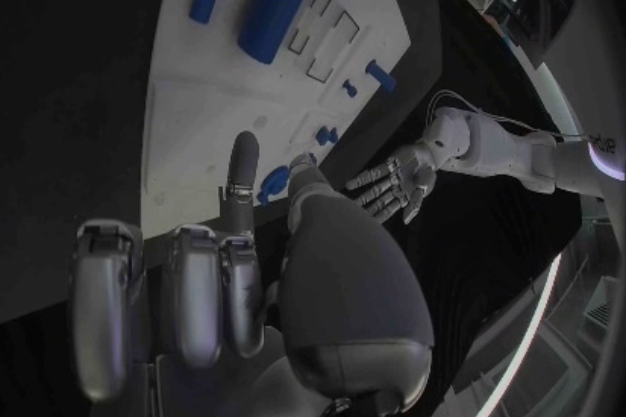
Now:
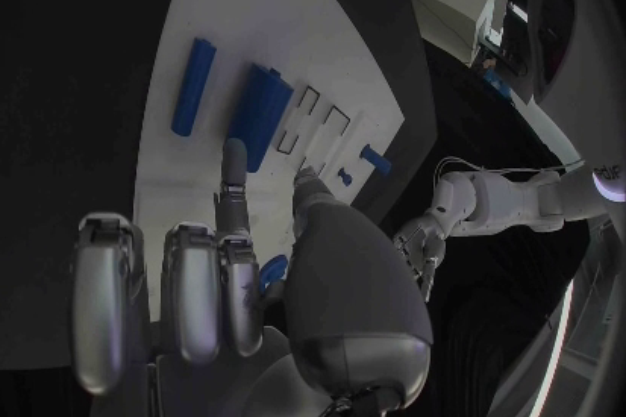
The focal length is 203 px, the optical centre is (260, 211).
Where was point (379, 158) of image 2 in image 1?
[385, 75]
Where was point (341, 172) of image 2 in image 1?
[347, 83]
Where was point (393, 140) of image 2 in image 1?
[399, 61]
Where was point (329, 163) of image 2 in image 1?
[336, 69]
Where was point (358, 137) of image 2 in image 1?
[365, 50]
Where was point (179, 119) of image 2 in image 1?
[197, 7]
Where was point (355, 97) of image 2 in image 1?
[365, 9]
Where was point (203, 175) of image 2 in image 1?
[216, 69]
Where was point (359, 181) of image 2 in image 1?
[364, 96]
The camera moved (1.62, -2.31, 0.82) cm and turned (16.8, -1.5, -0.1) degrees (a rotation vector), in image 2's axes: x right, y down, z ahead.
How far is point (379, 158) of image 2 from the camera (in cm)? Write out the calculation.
In image 1: (385, 75)
Lens distortion: too large to triangulate
Depth ≈ 26.6 cm
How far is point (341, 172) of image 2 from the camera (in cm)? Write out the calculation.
In image 1: (347, 83)
Lens distortion: too large to triangulate
Depth ≈ 27.6 cm
